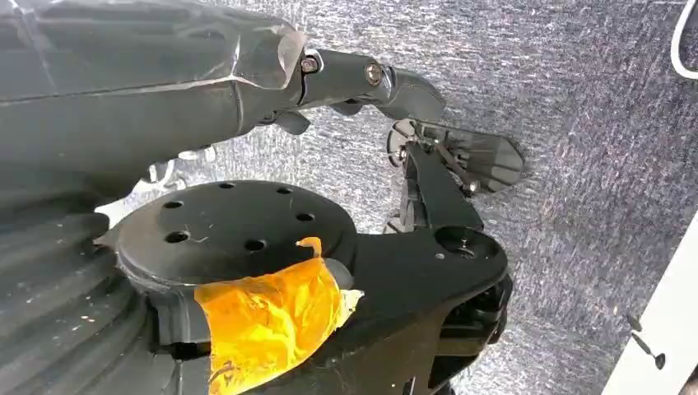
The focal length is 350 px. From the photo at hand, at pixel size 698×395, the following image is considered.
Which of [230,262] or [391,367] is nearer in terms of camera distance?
[230,262]

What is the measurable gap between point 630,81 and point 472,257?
1.294ft

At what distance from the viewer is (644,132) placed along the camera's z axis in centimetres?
46.8

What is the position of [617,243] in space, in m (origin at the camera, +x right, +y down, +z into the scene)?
(0.394, 0.067, 0.523)

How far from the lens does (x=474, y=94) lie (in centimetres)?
56.4

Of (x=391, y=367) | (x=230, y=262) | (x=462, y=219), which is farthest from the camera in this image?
(x=462, y=219)

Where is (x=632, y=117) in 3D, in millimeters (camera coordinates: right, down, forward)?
(374, -111, 470)

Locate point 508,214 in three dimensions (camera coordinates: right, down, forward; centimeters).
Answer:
(25.8, 2.6, 59.3)

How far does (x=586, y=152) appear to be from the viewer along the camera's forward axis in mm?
509

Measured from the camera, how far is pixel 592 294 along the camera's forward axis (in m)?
0.56

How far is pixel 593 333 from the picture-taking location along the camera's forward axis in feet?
1.91

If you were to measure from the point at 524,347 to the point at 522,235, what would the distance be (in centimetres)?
23.0

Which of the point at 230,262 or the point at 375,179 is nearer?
the point at 230,262

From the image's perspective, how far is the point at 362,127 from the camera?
2.250 feet

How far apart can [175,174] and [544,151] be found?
92.9cm

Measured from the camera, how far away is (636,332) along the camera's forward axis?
0.46 meters

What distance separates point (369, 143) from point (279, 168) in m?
0.25

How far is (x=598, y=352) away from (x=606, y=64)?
0.46m

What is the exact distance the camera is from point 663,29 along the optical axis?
1.417ft

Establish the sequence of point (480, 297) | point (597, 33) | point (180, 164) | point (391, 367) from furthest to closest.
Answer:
1. point (180, 164)
2. point (597, 33)
3. point (480, 297)
4. point (391, 367)

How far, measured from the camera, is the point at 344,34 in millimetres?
647

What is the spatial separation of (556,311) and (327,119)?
0.55m

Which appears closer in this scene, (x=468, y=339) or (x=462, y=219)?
(x=468, y=339)
